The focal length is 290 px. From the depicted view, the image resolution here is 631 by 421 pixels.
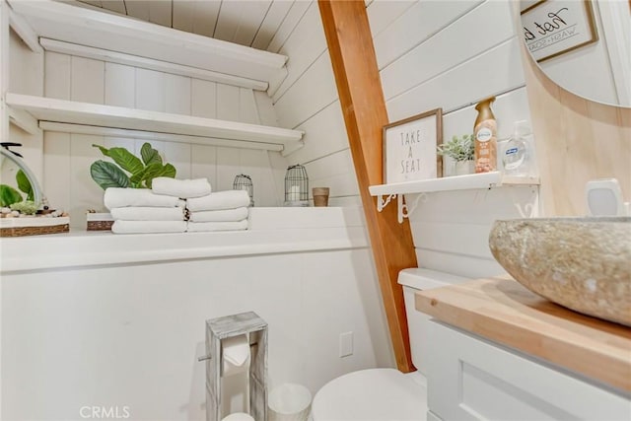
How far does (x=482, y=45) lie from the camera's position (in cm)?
82

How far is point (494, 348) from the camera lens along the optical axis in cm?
41

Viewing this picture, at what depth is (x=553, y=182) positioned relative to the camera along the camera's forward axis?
2.41ft

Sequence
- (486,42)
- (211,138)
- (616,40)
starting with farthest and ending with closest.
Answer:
(211,138) → (486,42) → (616,40)

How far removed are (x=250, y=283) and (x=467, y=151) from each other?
2.93ft

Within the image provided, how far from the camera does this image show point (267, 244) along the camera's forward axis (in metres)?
1.20

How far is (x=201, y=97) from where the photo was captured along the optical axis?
175 centimetres

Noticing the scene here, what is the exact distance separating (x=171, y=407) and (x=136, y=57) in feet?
5.28

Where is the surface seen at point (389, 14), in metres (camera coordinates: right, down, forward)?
(0.27, -0.70, 1.05)

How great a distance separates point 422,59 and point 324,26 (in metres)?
0.40

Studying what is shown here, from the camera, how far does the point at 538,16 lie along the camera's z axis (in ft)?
2.30

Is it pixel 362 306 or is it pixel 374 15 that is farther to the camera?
pixel 362 306

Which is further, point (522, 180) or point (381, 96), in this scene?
point (381, 96)

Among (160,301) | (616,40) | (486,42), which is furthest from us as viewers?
(160,301)

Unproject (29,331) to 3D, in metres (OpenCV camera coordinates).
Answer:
(-0.86, 0.36, 0.88)

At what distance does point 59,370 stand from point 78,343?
87 mm

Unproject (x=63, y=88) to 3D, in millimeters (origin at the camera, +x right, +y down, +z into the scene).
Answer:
(-1238, -601, 1447)

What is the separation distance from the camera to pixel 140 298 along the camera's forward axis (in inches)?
39.6

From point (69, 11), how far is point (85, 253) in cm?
95

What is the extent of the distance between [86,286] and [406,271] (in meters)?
1.12

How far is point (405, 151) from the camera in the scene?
3.51 ft

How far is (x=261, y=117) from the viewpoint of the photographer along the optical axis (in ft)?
6.27
